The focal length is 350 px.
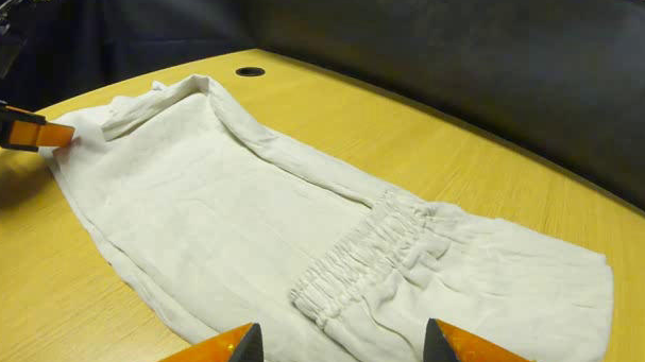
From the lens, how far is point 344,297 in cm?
19.8

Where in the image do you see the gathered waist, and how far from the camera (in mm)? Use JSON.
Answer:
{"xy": [353, 256], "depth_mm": 220}

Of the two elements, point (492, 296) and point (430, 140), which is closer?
point (492, 296)

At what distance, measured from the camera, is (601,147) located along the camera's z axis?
0.391 m

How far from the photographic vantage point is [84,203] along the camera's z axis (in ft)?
0.939

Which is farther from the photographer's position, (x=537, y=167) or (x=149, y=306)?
(x=537, y=167)

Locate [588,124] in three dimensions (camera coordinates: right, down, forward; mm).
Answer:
(397, -101, 391)

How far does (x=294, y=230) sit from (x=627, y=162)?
1.657 ft

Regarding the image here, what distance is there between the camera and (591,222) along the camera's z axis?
1.139ft

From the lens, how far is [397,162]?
425mm

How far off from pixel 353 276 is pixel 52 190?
349mm

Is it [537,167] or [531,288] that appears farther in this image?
[537,167]

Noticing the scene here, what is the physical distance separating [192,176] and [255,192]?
0.073 metres

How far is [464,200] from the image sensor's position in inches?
14.63

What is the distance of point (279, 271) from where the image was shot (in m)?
0.244

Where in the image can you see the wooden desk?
(13, 309)

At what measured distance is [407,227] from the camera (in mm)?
254

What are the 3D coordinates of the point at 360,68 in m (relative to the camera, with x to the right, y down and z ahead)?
(0.070, -0.243, 0.610)

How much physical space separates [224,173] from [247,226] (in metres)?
0.088
